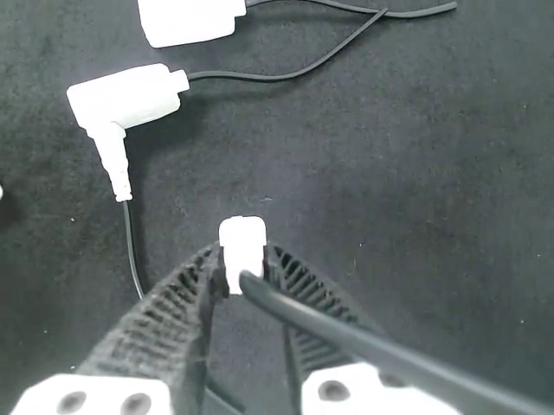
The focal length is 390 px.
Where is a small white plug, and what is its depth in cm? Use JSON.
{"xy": [241, 241], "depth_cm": 12.6}
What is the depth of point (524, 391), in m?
0.21
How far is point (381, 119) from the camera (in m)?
0.23
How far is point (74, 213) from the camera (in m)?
0.20
